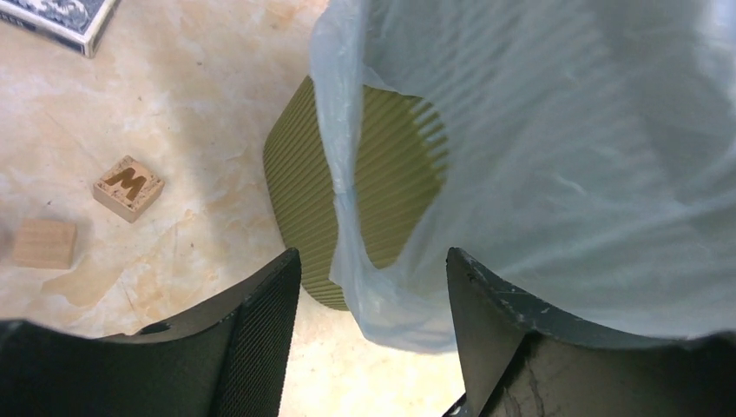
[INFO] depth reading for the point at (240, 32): 37cm
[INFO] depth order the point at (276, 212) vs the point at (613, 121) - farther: the point at (276, 212)
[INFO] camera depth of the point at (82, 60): 28cm
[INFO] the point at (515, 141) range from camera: 14cm
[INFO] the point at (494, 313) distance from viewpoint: 9cm
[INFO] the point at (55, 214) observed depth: 24cm
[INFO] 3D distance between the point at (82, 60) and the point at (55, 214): 12cm
